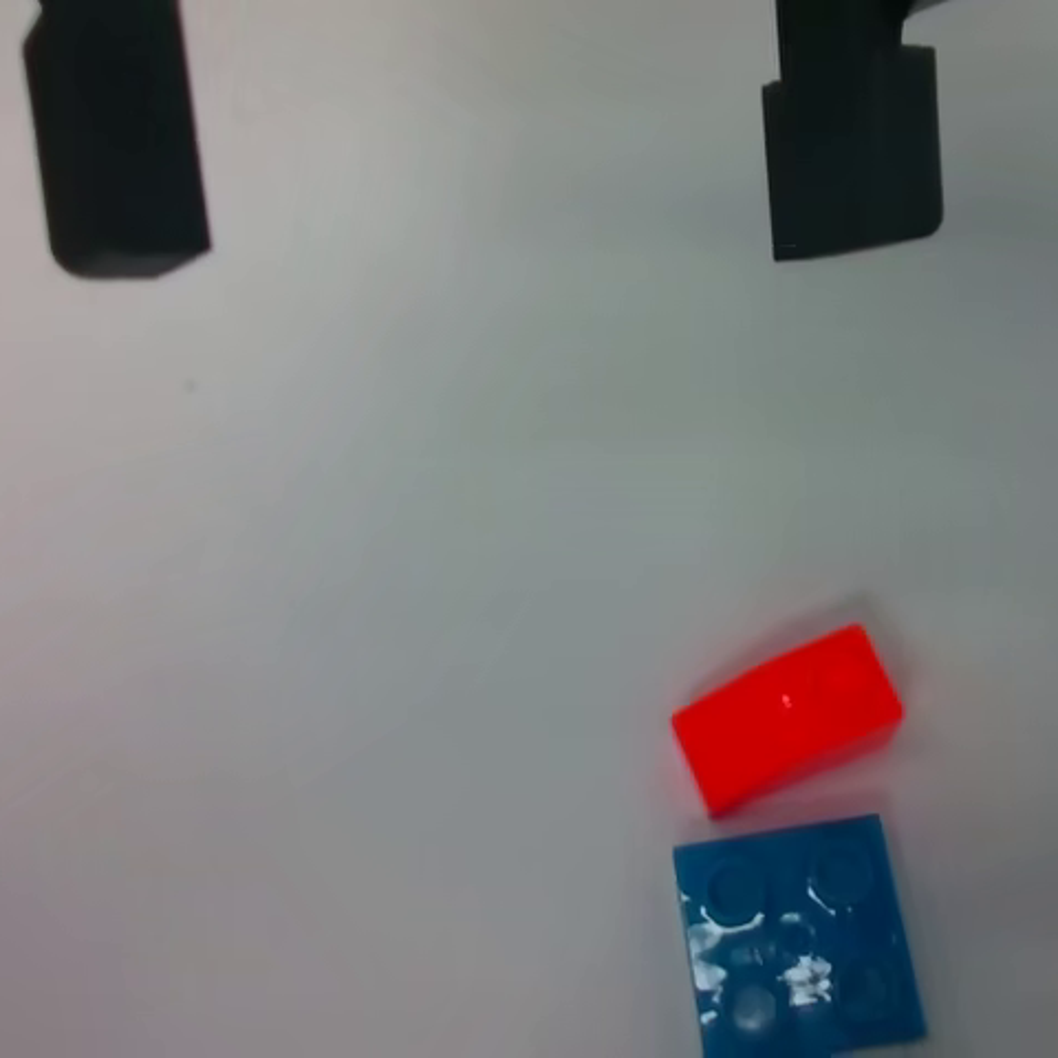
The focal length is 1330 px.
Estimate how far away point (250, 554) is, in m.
0.216
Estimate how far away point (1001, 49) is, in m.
0.248
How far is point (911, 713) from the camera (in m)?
0.206
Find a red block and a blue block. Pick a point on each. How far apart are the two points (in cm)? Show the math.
Red block: at (790, 715), depth ≈ 19.2 cm
Blue block: at (801, 929), depth ≈ 18.7 cm
Offset across the image ≈ 2.9 cm
Depth offset = 19.2 - 18.7 = 0.5 cm
Distance = sqrt(offset across the image^2 + depth offset^2) = sqrt(2.9^2 + 0.5^2) = 2.9 cm
